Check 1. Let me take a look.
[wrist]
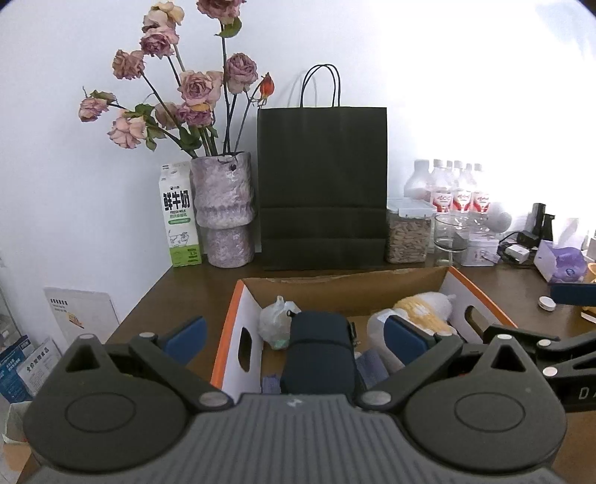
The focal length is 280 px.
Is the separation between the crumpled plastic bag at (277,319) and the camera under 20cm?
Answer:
Nope
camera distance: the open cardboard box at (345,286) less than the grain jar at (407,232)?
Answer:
Yep
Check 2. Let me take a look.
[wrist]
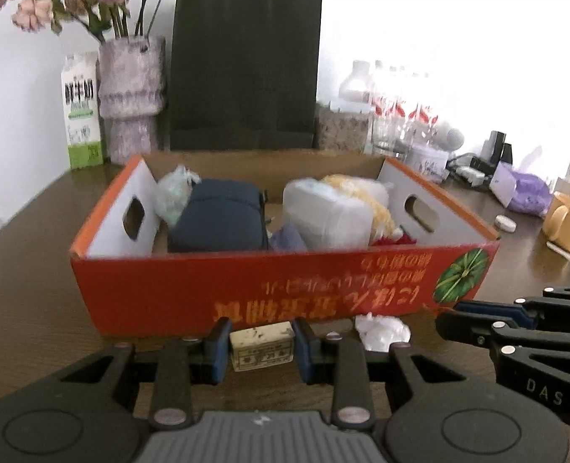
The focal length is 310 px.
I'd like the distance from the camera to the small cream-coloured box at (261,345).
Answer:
12.8cm
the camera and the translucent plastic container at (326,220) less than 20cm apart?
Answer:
Nope
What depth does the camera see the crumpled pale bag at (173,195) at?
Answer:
29.6cm
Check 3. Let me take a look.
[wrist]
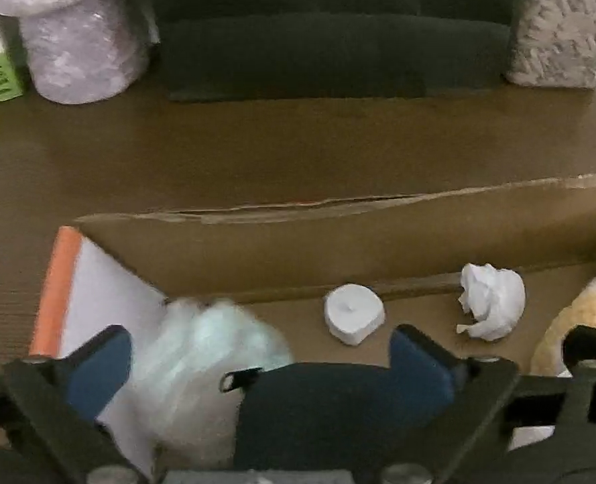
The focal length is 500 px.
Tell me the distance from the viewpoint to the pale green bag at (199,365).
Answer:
17.0cm
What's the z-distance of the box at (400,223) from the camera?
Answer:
21.5cm
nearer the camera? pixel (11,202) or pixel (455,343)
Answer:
Pixel (455,343)
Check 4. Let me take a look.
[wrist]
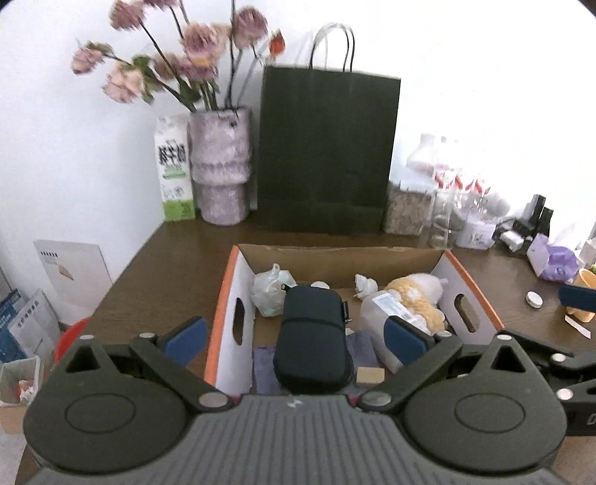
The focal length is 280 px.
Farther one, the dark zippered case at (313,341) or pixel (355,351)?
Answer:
Pixel (355,351)
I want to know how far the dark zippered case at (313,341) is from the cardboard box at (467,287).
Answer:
24.0cm
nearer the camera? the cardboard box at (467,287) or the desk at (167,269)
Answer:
The cardboard box
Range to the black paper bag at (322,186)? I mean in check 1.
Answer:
52.3cm
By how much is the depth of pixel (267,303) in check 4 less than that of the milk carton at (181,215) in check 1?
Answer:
23.8cm
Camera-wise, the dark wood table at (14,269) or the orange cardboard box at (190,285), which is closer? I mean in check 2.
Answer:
The orange cardboard box
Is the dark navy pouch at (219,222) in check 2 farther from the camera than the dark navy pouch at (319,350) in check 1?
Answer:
Nope
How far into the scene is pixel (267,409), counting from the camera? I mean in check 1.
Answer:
5.5cm
